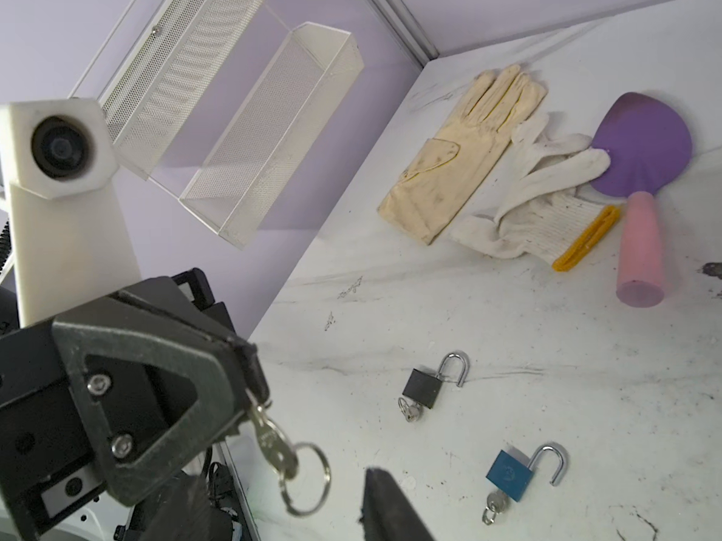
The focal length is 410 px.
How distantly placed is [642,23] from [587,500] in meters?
0.458

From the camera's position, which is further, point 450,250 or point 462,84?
point 462,84

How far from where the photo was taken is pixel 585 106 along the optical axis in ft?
1.615

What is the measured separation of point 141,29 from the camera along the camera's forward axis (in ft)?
1.766

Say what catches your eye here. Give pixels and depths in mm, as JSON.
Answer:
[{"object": "small silver key", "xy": [274, 447], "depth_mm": 99}, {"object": "blue padlock", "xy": [510, 474], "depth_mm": 343}, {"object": "black padlock", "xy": [422, 386], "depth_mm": 429}]

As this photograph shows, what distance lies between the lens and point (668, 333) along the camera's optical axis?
34.0cm

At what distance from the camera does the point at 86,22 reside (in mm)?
502

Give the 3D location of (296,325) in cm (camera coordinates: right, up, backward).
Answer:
(-10.6, -8.2, -64.0)

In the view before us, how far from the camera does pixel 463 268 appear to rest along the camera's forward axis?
48.6 cm

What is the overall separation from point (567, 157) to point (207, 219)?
1.564 ft

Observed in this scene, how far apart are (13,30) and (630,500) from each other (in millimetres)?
783

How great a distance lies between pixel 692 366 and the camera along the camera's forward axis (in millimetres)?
322

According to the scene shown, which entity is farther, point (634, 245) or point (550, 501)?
point (634, 245)

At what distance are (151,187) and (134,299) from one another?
22.17 inches

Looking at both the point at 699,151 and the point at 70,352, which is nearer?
the point at 70,352

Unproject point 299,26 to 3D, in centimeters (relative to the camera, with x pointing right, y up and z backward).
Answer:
(-10.8, 38.9, -67.6)

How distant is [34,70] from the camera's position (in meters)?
0.481

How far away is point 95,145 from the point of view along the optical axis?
0.455ft
